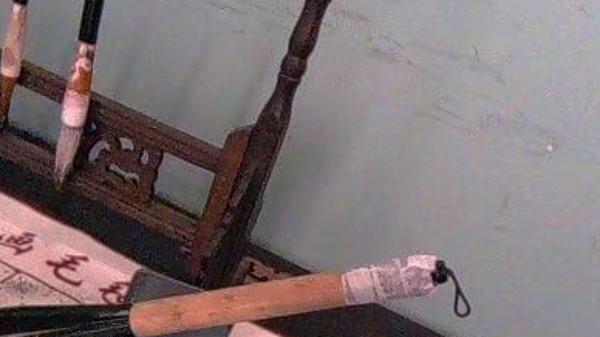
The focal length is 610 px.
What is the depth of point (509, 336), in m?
0.44
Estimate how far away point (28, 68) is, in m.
0.32
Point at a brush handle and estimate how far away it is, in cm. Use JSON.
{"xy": [401, 277], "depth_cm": 21.1}
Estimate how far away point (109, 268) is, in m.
0.37
